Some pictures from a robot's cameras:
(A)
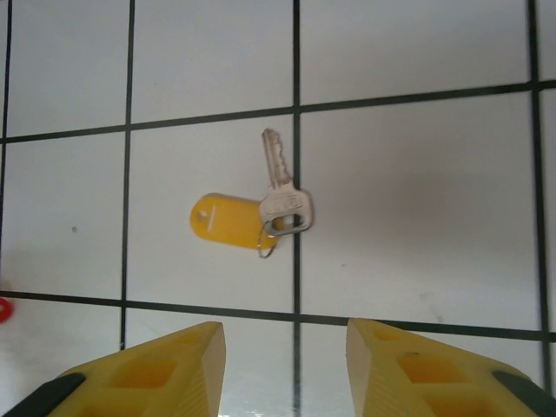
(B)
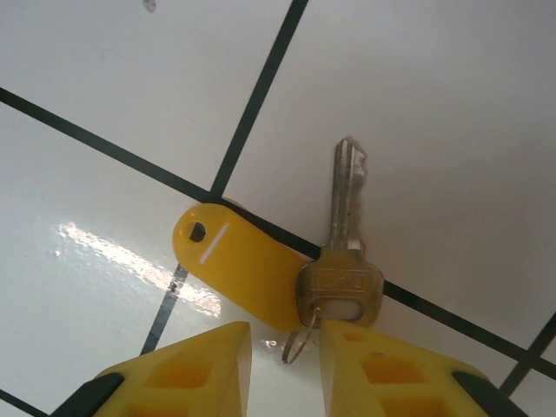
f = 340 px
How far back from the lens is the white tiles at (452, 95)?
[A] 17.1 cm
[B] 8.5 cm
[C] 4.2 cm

[B] 8.5 cm

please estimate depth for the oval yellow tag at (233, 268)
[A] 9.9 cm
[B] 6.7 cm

[A] 9.9 cm

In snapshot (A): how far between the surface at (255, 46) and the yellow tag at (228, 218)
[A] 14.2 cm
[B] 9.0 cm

[B] 9.0 cm

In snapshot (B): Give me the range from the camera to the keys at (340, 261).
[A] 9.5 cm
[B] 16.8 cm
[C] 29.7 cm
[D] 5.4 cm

[A] 9.5 cm

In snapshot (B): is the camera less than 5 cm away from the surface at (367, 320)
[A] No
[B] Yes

[A] No

